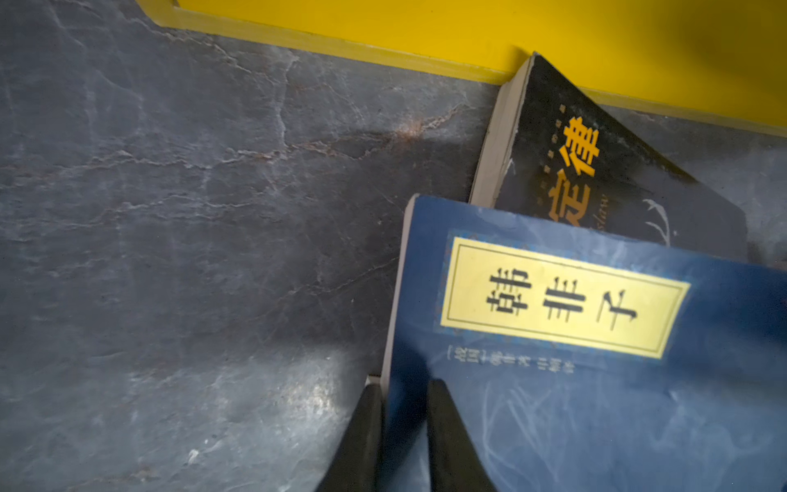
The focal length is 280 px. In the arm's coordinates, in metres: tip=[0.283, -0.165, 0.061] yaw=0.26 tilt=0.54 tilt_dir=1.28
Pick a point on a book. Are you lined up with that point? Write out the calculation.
Book: pixel (605, 347)
Spot straight below the gripper: (396, 402)
Offset right in the image ~ 0.079 m
Offset up in the image ~ 0.013 m
Image right, in the arm's axes = (cos(yaw), sin(yaw)) = (cos(0.26), sin(0.26)) = (0.966, 0.257)
Image up, in the arm's axes = (-sin(yaw), cos(yaw)) = (-0.257, 0.966)
Move = offset right * image right + offset up * image up = 0.079 * (0.966, 0.257) + 0.013 * (-0.257, 0.966) = (0.073, 0.033) m
Goal = tip + move = (0.283, -0.165) + (0.073, 0.033) = (0.356, -0.132) m
Length of the move = sqrt(0.073**2 + 0.033**2) = 0.080 m
Lined up (within 0.02 m)? 0.080 >= 0.02, so no
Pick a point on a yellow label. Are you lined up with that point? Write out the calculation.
Yellow label: pixel (515, 292)
Spot straight below the gripper: (396, 402)
Offset right in the image ~ 0.042 m
Offset up in the image ~ 0.033 m
Image right, in the arm's axes = (cos(yaw), sin(yaw)) = (cos(0.26), sin(0.26)) = (0.966, 0.257)
Image up, in the arm's axes = (-sin(yaw), cos(yaw)) = (-0.257, 0.966)
Move = offset right * image right + offset up * image up = 0.042 * (0.966, 0.257) + 0.033 * (-0.257, 0.966) = (0.032, 0.043) m
Goal = tip + move = (0.283, -0.165) + (0.032, 0.043) = (0.315, -0.122) m
Length of the move = sqrt(0.032**2 + 0.043**2) = 0.054 m
Lined up (within 0.02 m)? 0.054 >= 0.02, so no
